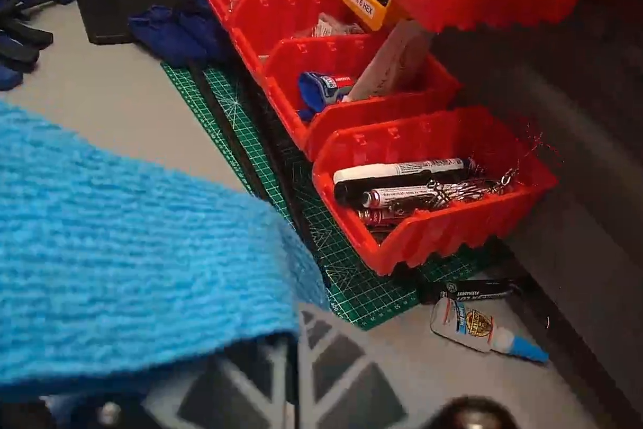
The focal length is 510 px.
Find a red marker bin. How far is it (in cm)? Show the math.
Pixel: (451, 133)
Edges: (331, 213), (533, 148)
Size in pixels = √((533 − 331)² + (213 − 148)²) = 212 px
Physical size ≈ 17.4 cm
Depth = focal length × physical size / size in pixels = 510 × 17.4 / 212 = 41.9 cm
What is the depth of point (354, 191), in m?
0.387
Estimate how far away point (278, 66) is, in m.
0.485
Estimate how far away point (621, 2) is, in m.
0.345
